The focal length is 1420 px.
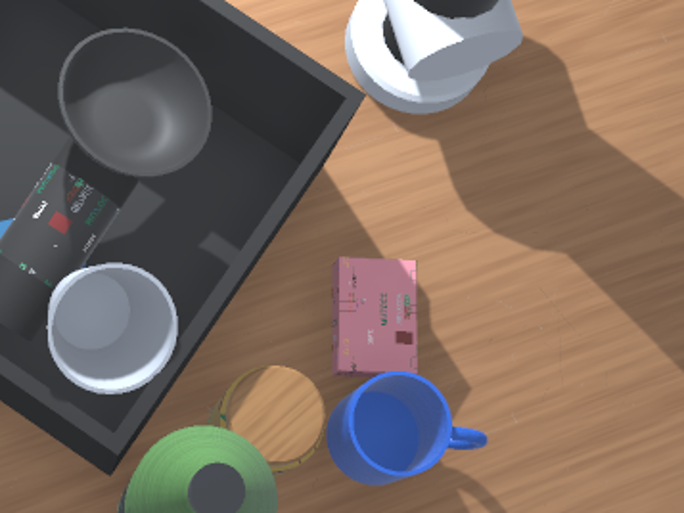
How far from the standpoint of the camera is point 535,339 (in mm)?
1148

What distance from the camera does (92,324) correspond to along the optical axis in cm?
97.2

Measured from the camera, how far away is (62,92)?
3.108 feet

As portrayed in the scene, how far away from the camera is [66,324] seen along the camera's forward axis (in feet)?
3.168

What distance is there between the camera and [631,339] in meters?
1.163

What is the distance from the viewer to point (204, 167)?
3.695 feet

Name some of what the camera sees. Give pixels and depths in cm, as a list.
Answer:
- mug (393, 429): 110.5 cm
- jar (274, 414): 96.6 cm
- box (374, 316): 109.8 cm

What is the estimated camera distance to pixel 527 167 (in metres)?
1.181

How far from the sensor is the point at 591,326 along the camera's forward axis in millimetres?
1159
